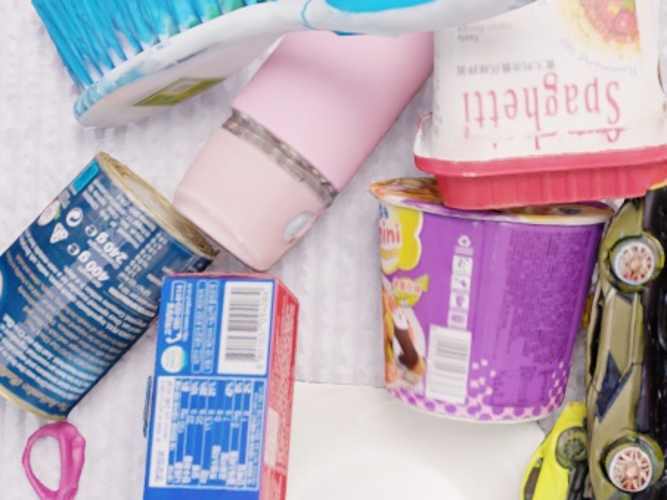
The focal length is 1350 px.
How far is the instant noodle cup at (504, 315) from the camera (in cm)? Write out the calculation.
Edges: (430, 178), (430, 412)
True span: about 10.8 cm
Span in the image = 412 - 178 = 234 px
Depth = focal length * true span / span in the image = 1350 * 10.8 / 234 = 62.3 cm
